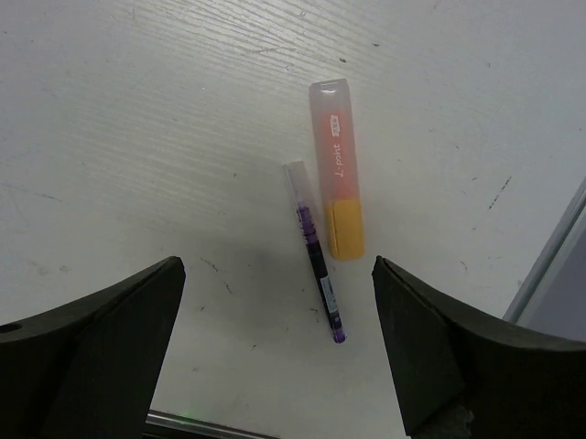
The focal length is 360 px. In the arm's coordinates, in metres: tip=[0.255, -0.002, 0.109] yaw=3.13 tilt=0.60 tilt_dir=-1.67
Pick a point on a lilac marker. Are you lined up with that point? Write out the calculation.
Lilac marker: pixel (296, 171)
Spot straight below the gripper: (275, 207)
Offset right in the image ≈ 0.014 m
Offset up in the image ≈ 0.024 m
Image right, in the arm's axes = (cos(yaw), sin(yaw)) = (cos(3.13), sin(3.13)) = (-1.000, 0.012)
Image up, in the arm's axes = (-sin(yaw), cos(yaw)) = (-0.012, -1.000)
Move = offset right · image right + offset up · image up = 0.014 · (-1.000, 0.012) + 0.024 · (-0.012, -1.000) = (-0.014, -0.024) m
New position = tip + move = (0.255, -0.002) + (-0.014, -0.024) = (0.241, -0.026) m
Distance to move = √((-0.014)² + (-0.024)²) = 0.028 m
Lined up (within 0.02 m)? 0.028 ≥ 0.02, so no
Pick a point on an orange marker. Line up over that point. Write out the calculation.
Orange marker: pixel (328, 95)
Spot straight below the gripper: (275, 207)
Offset right in the image ≈ 0.032 m
Offset up in the image ≈ 0.071 m
Image right, in the arm's axes = (cos(yaw), sin(yaw)) = (cos(3.13), sin(3.13)) = (-1.000, 0.012)
Image up, in the arm's axes = (-sin(yaw), cos(yaw)) = (-0.012, -1.000)
Move = offset right · image right + offset up · image up = 0.032 · (-1.000, 0.012) + 0.071 · (-0.012, -1.000) = (-0.033, -0.071) m
New position = tip + move = (0.255, -0.002) + (-0.033, -0.071) = (0.222, -0.073) m
Distance to move = √((-0.033)² + (-0.071)²) = 0.078 m
Already lined up (within 0.02 m)? 0.078 ≥ 0.02, so no
